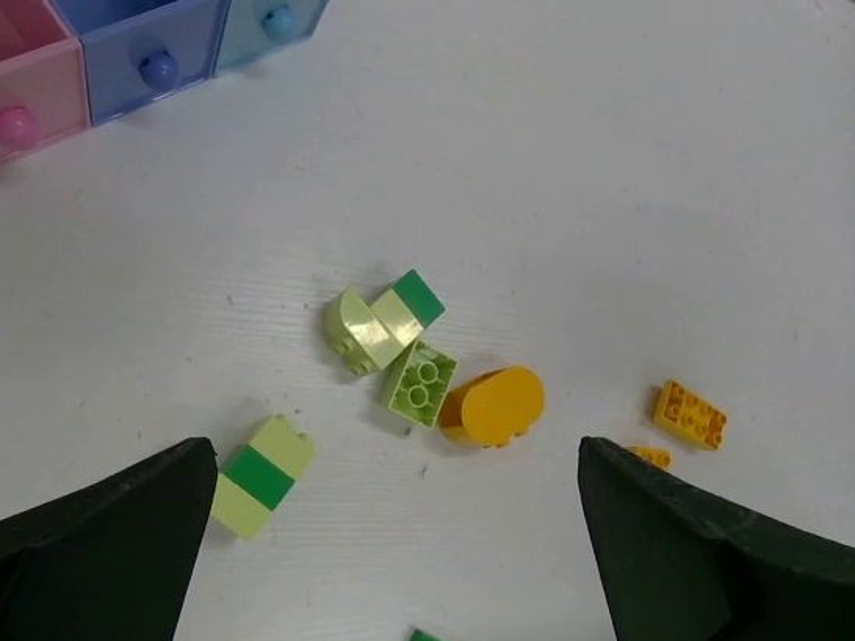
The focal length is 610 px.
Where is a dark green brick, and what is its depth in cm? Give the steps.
Location: (249, 469)
Edges: (235, 458), (282, 496)
Size in the image = sqrt((282 - 235)^2 + (496 - 458)^2) = 60 px
Physical size ≈ 3.1 cm
Distance from the camera = focal length * physical size / size in the image = 610 * 3.1 / 60 = 31.5 cm
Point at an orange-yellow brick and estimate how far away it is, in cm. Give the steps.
Location: (688, 416)
Edges: (678, 438), (703, 398)
Size in the image = sqrt((703 - 678)^2 + (438 - 398)^2) = 47 px
Physical size ≈ 3.7 cm
Distance from the camera = focal length * physical size / size in the image = 610 * 3.7 / 47 = 48.0 cm
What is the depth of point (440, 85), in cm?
42.2
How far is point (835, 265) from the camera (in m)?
0.59
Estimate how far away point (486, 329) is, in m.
0.42
